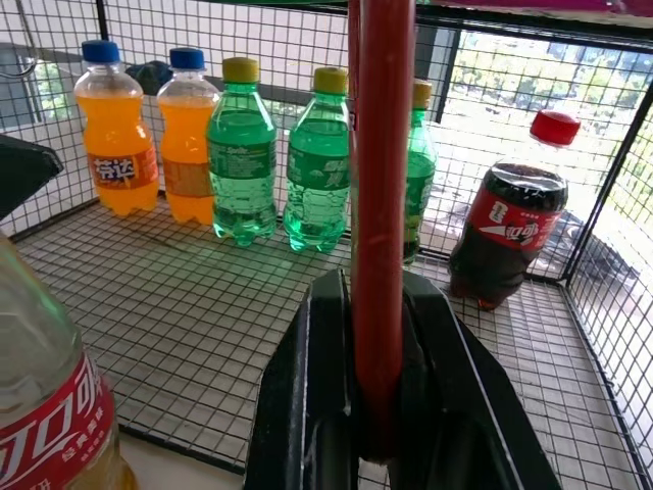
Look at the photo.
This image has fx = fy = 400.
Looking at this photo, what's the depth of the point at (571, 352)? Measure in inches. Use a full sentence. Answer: From the viewpoint of this photo, the point at (571, 352) is 11.4 in away.
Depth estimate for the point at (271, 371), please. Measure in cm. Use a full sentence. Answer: Looking through the camera, the point at (271, 371) is about 6.5 cm away.
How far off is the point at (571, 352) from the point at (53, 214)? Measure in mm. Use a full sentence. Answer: The distance separating the point at (53, 214) and the point at (571, 352) is roughly 463 mm.
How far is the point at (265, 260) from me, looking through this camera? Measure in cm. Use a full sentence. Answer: Looking through the camera, the point at (265, 260) is about 35.4 cm away.
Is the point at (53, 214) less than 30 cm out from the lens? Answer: No
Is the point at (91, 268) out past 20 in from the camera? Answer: No
